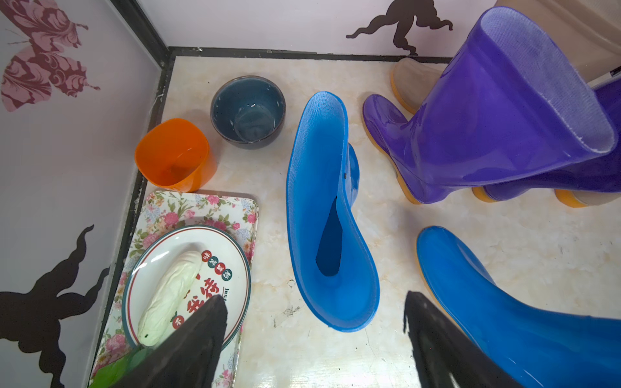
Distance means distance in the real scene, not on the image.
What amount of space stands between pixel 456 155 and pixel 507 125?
69 millimetres

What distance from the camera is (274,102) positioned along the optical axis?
0.441 meters

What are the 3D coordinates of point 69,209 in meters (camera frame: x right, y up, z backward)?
(-0.398, -0.036, -0.354)

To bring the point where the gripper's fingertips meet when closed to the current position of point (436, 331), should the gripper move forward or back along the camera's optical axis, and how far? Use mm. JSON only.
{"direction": "back", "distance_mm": 22}

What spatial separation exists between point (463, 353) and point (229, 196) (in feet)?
1.379

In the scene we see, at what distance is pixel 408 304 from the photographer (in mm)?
97

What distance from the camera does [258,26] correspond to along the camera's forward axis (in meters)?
0.500

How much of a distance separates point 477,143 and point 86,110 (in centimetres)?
60.1

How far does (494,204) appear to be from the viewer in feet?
1.457

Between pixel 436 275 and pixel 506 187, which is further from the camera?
pixel 506 187

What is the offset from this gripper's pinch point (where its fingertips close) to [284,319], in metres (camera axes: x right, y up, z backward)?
(-0.049, -0.163, -0.275)

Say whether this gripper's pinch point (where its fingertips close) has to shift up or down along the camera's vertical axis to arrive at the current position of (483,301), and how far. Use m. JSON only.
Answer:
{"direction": "down", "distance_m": 0.080}

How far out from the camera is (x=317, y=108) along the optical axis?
17.5cm

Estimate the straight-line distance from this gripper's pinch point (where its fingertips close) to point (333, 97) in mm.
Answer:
142

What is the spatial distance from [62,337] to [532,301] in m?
0.802

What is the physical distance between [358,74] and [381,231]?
349mm

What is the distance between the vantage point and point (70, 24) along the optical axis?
34.7 cm

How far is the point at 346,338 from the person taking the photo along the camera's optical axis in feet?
1.201

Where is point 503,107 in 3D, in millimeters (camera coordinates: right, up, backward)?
(187, 72, -213)

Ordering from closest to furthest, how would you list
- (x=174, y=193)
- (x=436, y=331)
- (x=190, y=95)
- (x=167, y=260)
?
1. (x=436, y=331)
2. (x=167, y=260)
3. (x=174, y=193)
4. (x=190, y=95)

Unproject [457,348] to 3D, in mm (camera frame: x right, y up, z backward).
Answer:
(43, -45, -65)

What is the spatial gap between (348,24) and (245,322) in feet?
2.023

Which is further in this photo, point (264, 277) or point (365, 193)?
point (365, 193)

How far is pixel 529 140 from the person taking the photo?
0.204 meters

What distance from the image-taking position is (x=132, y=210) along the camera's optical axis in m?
0.458

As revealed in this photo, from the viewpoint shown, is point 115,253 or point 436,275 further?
point 115,253

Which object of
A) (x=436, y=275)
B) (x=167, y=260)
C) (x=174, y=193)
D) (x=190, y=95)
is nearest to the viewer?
(x=436, y=275)
